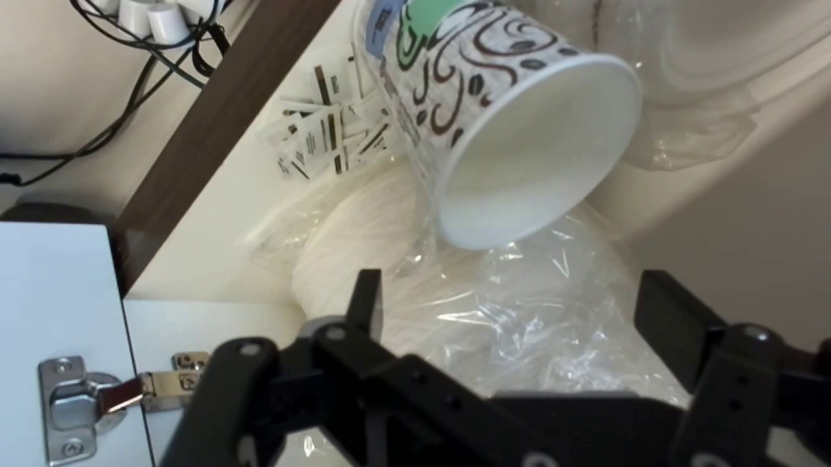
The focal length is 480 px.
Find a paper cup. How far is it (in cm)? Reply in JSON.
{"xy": [515, 106], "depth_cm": 14.6}
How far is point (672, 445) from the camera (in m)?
0.073
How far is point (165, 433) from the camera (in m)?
0.263
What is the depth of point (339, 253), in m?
0.303
